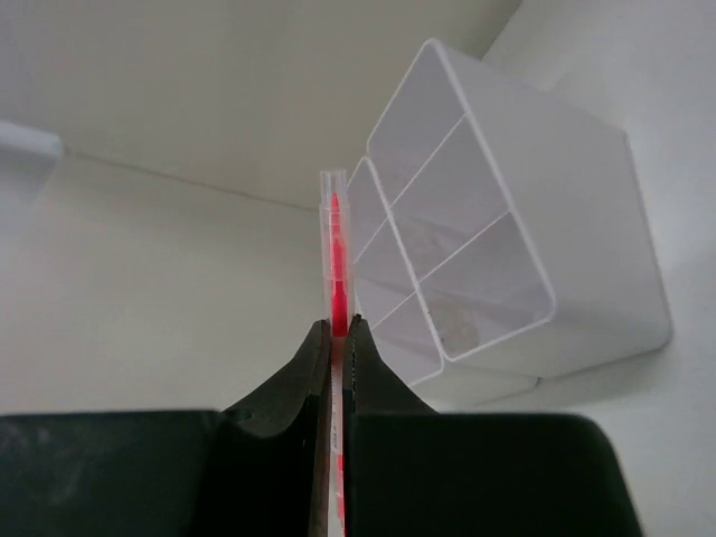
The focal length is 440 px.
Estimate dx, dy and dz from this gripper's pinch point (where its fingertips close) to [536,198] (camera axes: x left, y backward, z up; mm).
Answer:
(-89, -59, 54)

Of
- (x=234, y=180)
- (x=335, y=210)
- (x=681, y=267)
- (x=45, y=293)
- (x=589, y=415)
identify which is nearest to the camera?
(x=335, y=210)

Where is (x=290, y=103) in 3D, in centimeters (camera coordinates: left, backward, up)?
(9.9, -62.1, 23.7)

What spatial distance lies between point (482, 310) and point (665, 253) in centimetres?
10.6

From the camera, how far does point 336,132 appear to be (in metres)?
0.67

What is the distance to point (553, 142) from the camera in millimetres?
233

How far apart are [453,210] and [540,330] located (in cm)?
10.9

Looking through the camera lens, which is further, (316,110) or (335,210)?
(316,110)

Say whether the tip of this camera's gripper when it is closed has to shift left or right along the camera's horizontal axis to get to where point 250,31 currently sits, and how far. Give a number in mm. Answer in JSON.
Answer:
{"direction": "left", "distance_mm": 126}

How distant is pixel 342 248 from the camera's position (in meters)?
0.14

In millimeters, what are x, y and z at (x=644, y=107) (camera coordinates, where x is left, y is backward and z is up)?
(-167, -257, 96)

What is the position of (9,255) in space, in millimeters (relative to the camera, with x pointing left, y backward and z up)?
(541, -673, 25)

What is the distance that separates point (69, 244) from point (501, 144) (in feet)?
2.40

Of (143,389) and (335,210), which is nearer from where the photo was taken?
(335,210)

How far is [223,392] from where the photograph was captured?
0.69 metres

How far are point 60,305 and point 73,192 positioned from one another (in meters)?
0.20

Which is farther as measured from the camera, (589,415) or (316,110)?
(316,110)

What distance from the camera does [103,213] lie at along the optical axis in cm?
74.6

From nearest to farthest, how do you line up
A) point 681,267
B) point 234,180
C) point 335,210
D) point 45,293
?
point 335,210, point 681,267, point 45,293, point 234,180

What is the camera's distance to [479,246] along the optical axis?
9.25 inches

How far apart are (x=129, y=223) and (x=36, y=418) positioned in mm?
816

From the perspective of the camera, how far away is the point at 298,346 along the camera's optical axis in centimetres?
76.3

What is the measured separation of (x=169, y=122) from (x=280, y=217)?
258mm

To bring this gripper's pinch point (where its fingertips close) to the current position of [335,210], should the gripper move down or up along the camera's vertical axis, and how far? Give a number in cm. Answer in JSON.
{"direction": "up", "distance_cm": 3.8}

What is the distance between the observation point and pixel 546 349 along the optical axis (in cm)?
23.0

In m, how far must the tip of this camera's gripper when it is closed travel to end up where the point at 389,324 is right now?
0.19

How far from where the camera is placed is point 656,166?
0.24 meters
